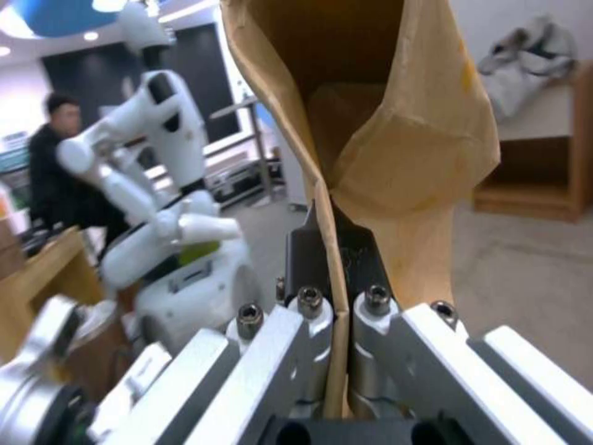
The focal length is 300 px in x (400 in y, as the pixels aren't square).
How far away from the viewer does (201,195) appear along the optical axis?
1.366m

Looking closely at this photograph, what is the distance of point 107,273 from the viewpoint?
4.084 feet

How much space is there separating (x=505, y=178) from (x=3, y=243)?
2219 millimetres

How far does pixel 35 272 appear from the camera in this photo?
1162 mm

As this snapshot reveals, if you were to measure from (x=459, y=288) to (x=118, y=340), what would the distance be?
132.6 centimetres

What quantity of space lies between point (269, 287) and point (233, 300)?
0.283m

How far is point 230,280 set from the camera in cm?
134.5

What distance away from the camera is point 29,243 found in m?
1.319

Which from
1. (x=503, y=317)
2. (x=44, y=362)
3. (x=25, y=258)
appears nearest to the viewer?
(x=44, y=362)

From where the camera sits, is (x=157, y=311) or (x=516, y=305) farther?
(x=157, y=311)

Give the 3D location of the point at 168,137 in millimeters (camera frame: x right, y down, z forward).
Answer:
(-550, -273, 1282)

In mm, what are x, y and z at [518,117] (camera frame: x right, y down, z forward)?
(945, -337, 1275)

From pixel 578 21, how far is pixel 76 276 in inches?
102.59

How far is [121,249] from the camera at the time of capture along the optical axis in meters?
1.265

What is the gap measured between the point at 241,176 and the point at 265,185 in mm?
403

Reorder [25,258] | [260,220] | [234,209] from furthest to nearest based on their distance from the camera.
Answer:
[234,209] > [260,220] > [25,258]

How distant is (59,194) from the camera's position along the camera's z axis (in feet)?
7.628

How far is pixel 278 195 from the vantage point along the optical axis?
311.4cm

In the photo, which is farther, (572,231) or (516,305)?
(572,231)

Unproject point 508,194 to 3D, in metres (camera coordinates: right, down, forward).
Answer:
(1.012, -0.101, 1.429)

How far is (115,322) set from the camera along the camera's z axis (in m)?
1.160

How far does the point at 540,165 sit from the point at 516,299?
2.574 ft

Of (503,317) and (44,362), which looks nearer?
(44,362)
